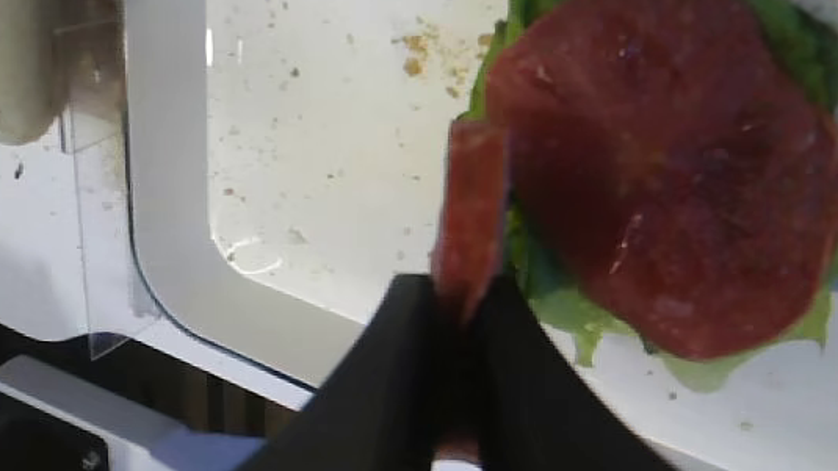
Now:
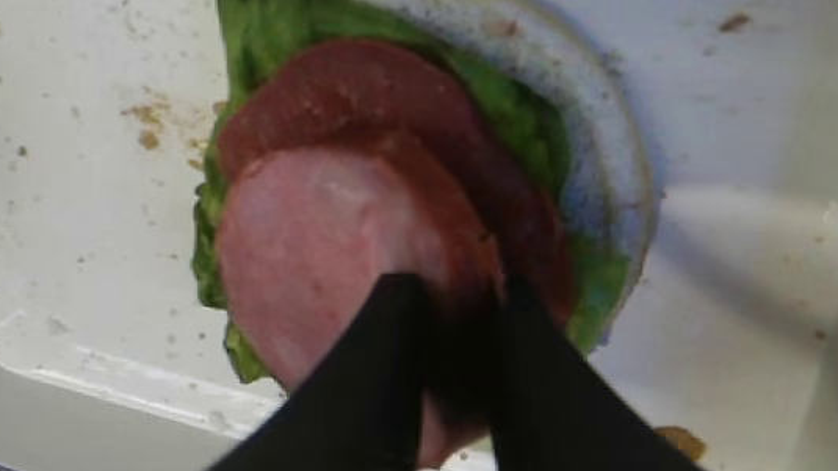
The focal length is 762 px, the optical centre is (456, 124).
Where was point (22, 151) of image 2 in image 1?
[295, 72]
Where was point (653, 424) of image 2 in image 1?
out of view
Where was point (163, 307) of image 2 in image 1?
[397, 225]
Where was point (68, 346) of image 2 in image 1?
[301, 256]
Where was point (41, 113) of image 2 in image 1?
[318, 38]
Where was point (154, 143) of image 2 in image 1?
[417, 70]
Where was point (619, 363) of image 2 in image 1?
out of view
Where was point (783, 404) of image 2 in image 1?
out of view
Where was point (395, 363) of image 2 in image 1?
on the gripper
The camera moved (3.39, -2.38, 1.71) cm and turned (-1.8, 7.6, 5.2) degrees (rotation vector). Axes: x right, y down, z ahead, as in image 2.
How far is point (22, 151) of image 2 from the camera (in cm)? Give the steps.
Same point in image 1: (295, 72)
Lens distortion: small
Without the rotation = (295, 72) rotated by (1.8, -7.6, -5.2) degrees = (180, 66)
Disparity in x = 180 - 22 = 158 px
Pixels from centre = 180 - 456 = -276 px
Depth = (focal length * move right - pixels from centre * move ahead) / disparity = (762 * 3.39 - (-276) * 1.71) / 158 = (2583.18 - (-471.96)) / 158 = 3055.14 / 158 = 19.3 cm
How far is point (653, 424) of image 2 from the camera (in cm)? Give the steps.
Same point in image 1: out of view, so can't triangulate
Depth ≈ 17.7 cm
